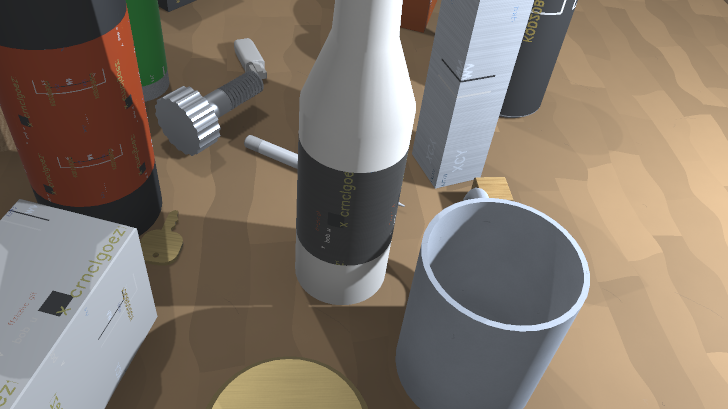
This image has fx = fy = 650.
(1) Compute the depth of the spot at pixel (511, 392) in camera coordinates. I need it in m. Round it. Leave out the unit.
Solution: 0.33
(2) Compute the depth of the plug at (250, 57) in camera coordinates. I need it in m. Round it. Leave out the unit.
Solution: 0.57
(3) Compute the depth of the key at (162, 243) in camera coordinates. I need it in m. Round it. Leave out the unit.
Solution: 0.43
(4) Compute the depth of the bolt at (201, 114) in camera coordinates. I need it in m. Round it. Leave out the unit.
Solution: 0.46
